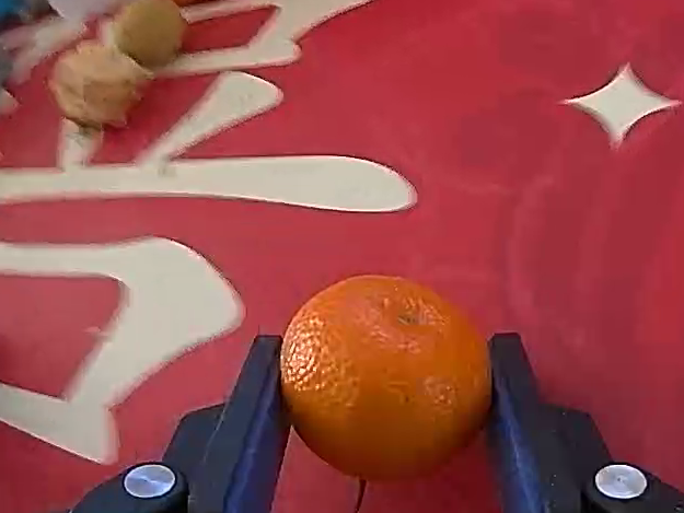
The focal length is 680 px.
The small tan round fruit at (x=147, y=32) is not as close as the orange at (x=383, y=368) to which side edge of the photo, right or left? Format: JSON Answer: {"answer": "right"}
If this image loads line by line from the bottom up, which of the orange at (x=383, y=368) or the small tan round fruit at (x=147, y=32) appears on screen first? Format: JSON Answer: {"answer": "the orange"}
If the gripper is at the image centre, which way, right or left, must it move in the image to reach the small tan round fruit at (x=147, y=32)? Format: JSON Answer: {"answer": "left"}
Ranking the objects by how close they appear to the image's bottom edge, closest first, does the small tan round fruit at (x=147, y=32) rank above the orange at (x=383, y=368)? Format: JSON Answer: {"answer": "no"}
